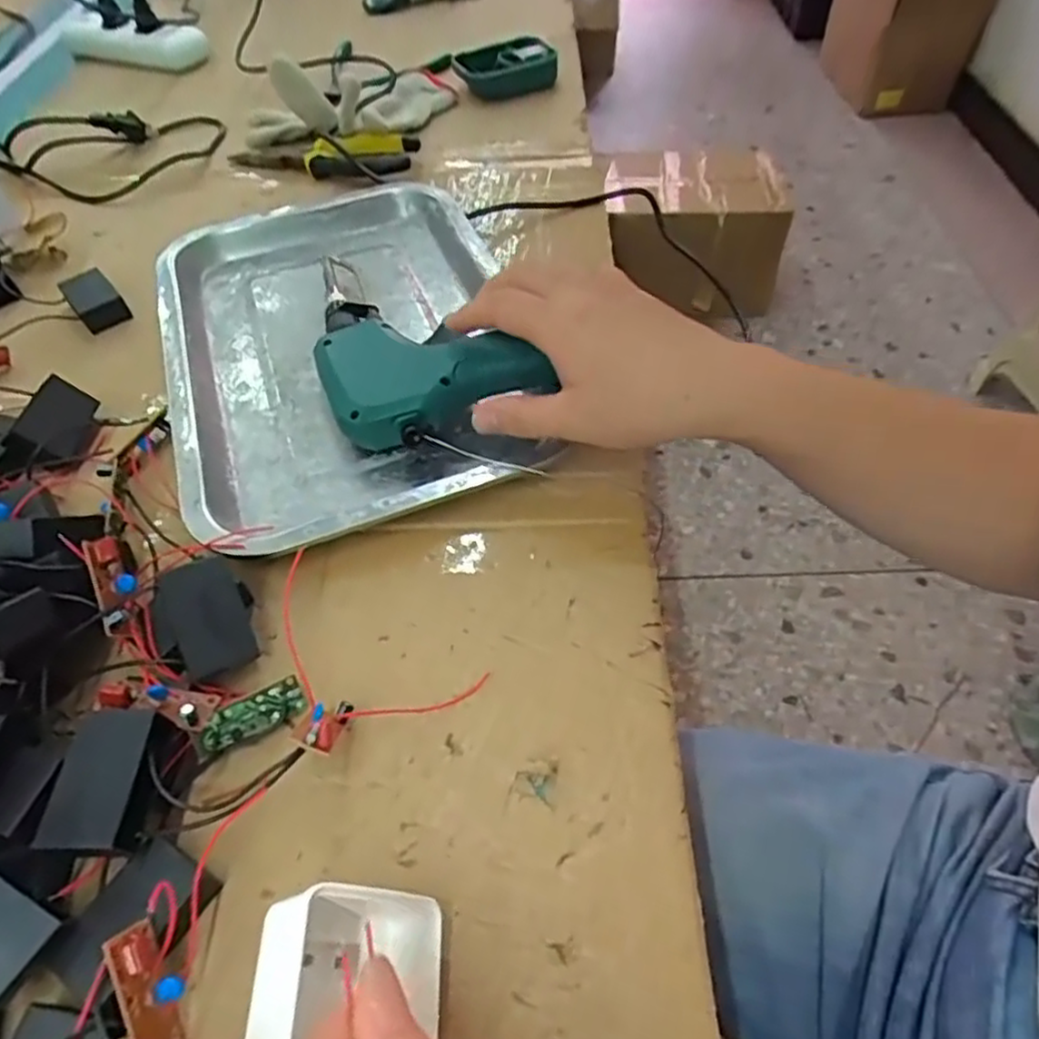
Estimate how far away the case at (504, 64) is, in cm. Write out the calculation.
Opposite edges: (457, 75), (555, 50)
Real span ≈ 9.6 cm
Span in the image = √((555 - 457)² + (75 - 50)²) = 101 px
Focal length ≈ 700 px
Distance = focal length · real span / span in the image = 700 · 9.6 / 101 = 66.5 cm
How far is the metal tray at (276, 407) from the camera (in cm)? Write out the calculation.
Opposite edges: (334, 199), (334, 538)
Real span ≈ 20.5 cm
Span in the image = 538 - 199 = 339 px
Distance = focal length · real span / span in the image = 700 · 20.5 / 339 = 42.3 cm
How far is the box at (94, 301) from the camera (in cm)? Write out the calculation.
Opposite edges: (76, 275), (113, 327)
Real span ≈ 4.2 cm
Span in the image = √((113 - 76)² + (327 - 275)²) = 64 px
Distance = focal length · real span / span in the image = 700 · 4.2 / 64 = 45.9 cm
